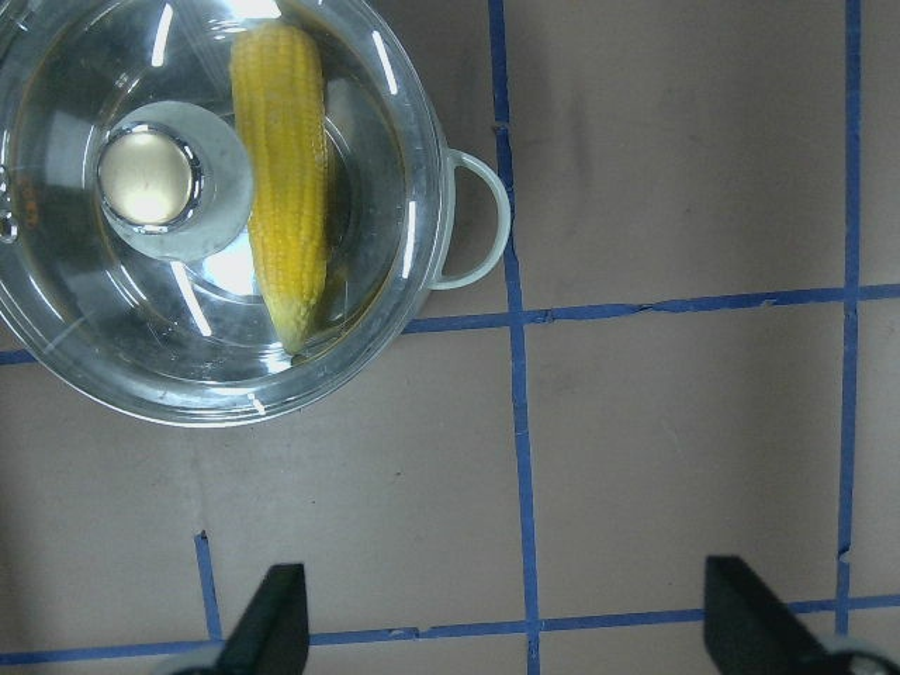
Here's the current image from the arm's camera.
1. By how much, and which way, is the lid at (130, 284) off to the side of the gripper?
8.0 inches left
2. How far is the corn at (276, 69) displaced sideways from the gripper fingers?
4.2 inches left
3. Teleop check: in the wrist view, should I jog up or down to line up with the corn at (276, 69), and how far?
7.0 inches up
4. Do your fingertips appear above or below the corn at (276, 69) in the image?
below
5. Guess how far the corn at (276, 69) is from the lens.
13.4 inches
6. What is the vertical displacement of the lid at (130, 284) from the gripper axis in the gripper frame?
2.6 inches up
